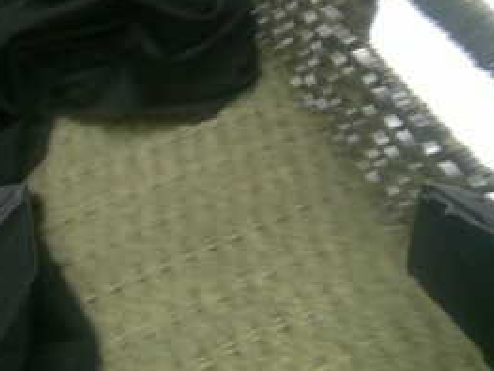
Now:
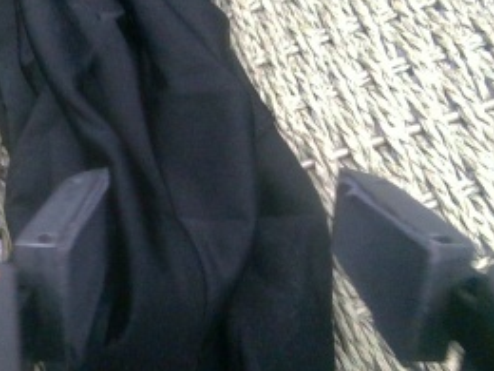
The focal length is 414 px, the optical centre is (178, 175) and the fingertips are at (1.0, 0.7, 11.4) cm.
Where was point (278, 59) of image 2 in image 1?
[77, 217]
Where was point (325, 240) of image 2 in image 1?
[92, 359]
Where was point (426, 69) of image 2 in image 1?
[173, 223]
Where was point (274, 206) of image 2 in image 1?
[63, 332]
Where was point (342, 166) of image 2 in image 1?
[115, 297]
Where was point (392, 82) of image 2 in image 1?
[151, 233]
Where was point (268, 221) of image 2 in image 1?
[57, 345]
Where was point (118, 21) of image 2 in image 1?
out of view
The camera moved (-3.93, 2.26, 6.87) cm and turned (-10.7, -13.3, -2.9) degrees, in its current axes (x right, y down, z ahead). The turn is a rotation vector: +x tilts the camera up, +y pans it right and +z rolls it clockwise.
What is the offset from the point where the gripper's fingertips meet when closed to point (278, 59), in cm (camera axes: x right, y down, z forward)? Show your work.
Match in image 1: (77, 217)
Lens distortion: small
Without the rotation = (77, 217) rotated by (10.7, 13.3, 2.9) degrees = (175, 136)
Parallax in x = 175 - 278 = -103 px
Pixels from centre = 175 - 178 = -3 px
Depth = (focal length · move right - pixels from centre · move ahead) / parallax = (414 · (-3.93) - (-3) · 6.87) / (-103) = (-1627.02 - (-20.61)) / (-103) = -1606.41 / (-103) = 15.6 cm
Right of the camera = (x - centre x) · depth / focal length = (278 - 178) · 15.6 / 414 = 3.8 cm
Down from the camera = (y - centre y) · depth / focal length = (59 - 175) · 15.6 / 414 = -4.4 cm
Offset = (right, down, depth) - fingertips = (3.8, -4.4, 15.6) - (1.0, 0.7, 11.4) = (2.8, -5.1, 4.2) cm
Would the fingertips close on that exact spot? no
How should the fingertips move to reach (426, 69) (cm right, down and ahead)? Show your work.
Match in image 1: (173, 223)
Lens distortion: small
Without the rotation = (173, 223) rotated by (10.7, 13.3, 2.9) degrees = (270, 147)
Parallax in x = 270 - 426 = -156 px
Pixels from centre = 270 - 178 = 92 px
Depth = (focal length · move right - pixels from centre · move ahead) / parallax = (414 · (-3.93) - 92 · 6.87) / (-156) = (-1627.02 - 632.04) / (-156) = -2259.06 / (-156) = 14.5 cm
Right of the camera = (x - centre x) · depth / focal length = (426 - 178) · 14.5 / 414 = 8.7 cm
Down from the camera = (y - centre y) · depth / focal length = (69 - 175) · 14.5 / 414 = -3.7 cm
Offset = (right, down, depth) - fingertips = (8.7, -3.7, 14.5) - (1.0, 0.7, 11.4) = (7.7, -4.4, 3.1) cm
Would the fingertips close on that exact spot? no
